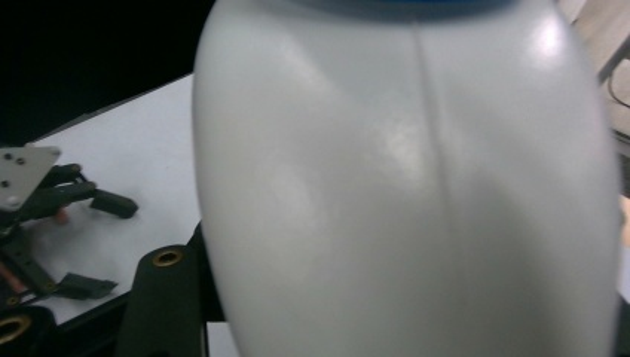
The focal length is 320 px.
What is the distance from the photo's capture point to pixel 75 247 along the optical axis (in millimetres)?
320

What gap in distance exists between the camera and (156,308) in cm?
6.1

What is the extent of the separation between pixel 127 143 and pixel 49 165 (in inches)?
6.79

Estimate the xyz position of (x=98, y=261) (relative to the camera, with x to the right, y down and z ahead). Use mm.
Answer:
(-210, 81, 312)

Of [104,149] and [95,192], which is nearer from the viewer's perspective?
[95,192]

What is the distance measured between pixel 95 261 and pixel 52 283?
63 mm

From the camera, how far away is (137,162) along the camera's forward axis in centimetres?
39.0

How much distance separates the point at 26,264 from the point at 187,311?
27.7 centimetres

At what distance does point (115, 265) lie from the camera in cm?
30.9

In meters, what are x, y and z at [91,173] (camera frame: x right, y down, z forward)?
(-0.264, -0.006, 0.380)

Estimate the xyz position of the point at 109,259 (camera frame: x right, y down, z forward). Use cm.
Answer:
(-20.0, 7.9, 31.3)

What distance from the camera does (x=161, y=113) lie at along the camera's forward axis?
0.45m

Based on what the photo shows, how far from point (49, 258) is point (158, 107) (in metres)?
0.23

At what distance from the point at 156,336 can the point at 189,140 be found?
391 millimetres

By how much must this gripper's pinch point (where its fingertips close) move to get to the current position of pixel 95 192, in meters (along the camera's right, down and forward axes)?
(-0.221, 0.008, 0.200)

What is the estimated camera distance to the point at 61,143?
0.41 meters

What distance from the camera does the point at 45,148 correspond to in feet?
0.81

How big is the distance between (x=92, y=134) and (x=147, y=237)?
0.19 metres

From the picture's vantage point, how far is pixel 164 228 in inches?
13.16

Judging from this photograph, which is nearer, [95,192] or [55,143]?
[95,192]

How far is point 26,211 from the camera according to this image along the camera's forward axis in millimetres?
264

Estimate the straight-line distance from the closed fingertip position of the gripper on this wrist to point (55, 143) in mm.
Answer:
454
